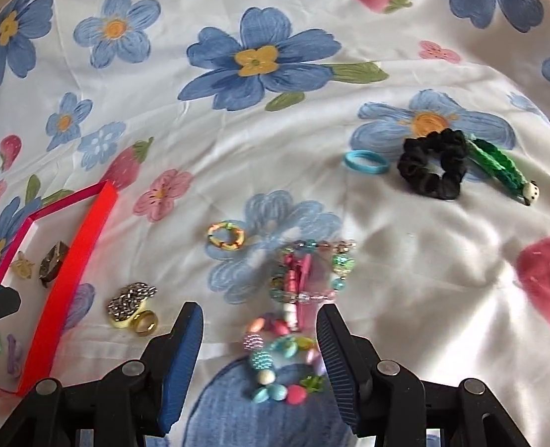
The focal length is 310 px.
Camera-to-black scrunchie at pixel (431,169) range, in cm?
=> About 23.1 centimetres.
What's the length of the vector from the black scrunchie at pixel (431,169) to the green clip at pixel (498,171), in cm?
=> About 6.6 centimetres.
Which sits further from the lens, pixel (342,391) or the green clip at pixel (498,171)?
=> The green clip at pixel (498,171).
